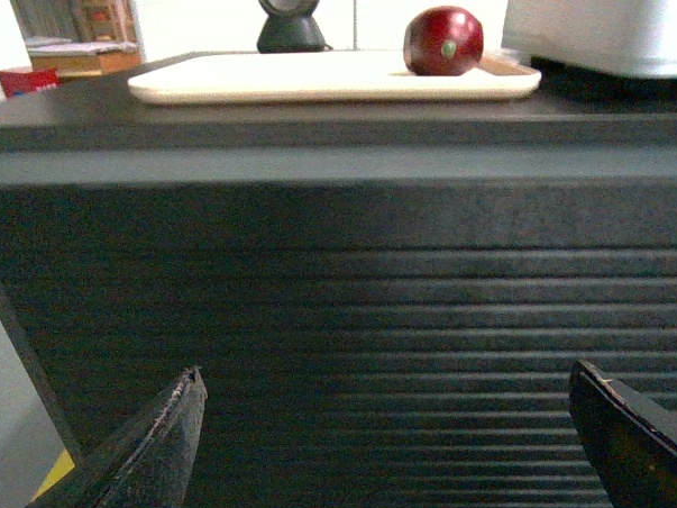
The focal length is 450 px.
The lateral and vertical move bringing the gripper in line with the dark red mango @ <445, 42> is 6.9 cm to the right and 5.2 cm up.
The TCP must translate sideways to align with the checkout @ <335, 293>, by 1.3 cm to the left.
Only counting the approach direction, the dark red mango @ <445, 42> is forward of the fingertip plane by 30.2 cm.
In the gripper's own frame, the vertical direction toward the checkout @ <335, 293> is down.
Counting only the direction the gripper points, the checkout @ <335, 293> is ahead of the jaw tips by 19.9 cm.
